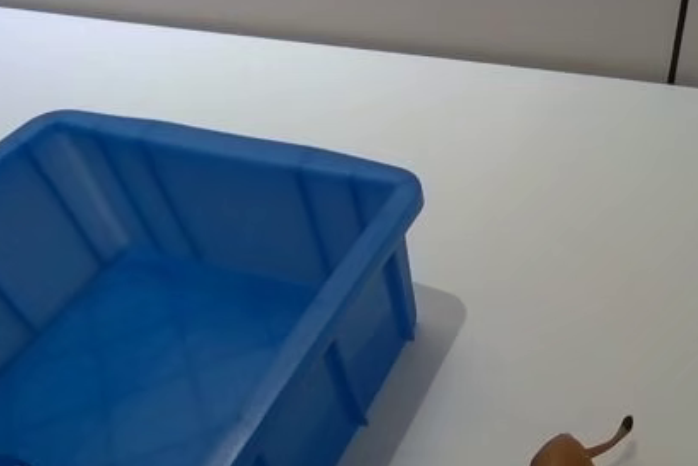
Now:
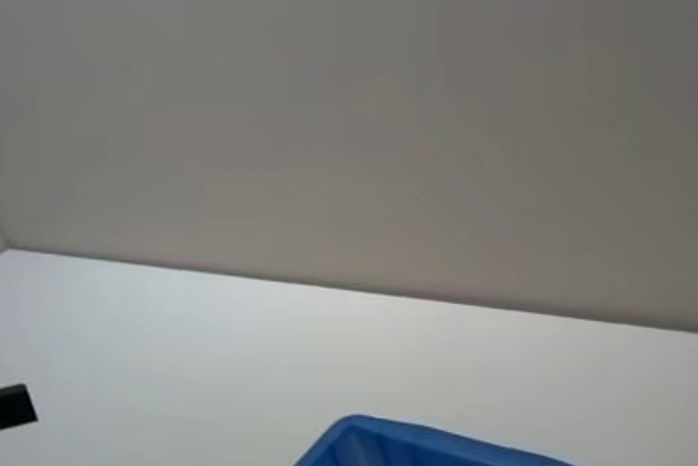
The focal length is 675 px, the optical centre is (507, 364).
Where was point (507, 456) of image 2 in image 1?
[264, 147]
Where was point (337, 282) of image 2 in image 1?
[87, 9]
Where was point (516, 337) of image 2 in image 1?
[316, 71]
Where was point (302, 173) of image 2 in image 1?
out of view
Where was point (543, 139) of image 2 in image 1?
out of view
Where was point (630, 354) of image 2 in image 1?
[451, 88]
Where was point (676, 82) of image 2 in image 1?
out of view
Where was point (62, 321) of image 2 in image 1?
out of view
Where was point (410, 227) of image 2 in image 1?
out of view
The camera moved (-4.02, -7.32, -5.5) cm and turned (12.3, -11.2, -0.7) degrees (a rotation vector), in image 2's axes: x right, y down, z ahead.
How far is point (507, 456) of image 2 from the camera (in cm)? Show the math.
Same point in image 1: (264, 147)
Lens distortion: small
Without the rotation = (264, 147) rotated by (-12.3, 11.2, 0.7) degrees = (414, 304)
Shift in y = 304 - 456 = -152 px
Pixels from centre = 304 - 364 = -60 px
Depth = (focal length · move down - pixels from centre · move ahead) / shift = (675 · (-7.32) - (-60) · (-5.5)) / (-152) = (-4941 - 330) / (-152) = -5271 / (-152) = 34.7 cm
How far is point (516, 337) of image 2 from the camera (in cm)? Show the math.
Same point in image 1: (316, 71)
Lens distortion: small
Without the rotation = (316, 71) rotated by (-12.3, 11.2, 0.7) degrees = (463, 236)
Shift in y = 236 - 337 = -101 px
Pixels from centre = 236 - 364 = -128 px
Depth = (focal length · move down - pixels from centre · move ahead) / shift = (675 · (-7.32) - (-128) · (-5.5)) / (-101) = (-4941 - 704) / (-101) = -5645 / (-101) = 55.9 cm
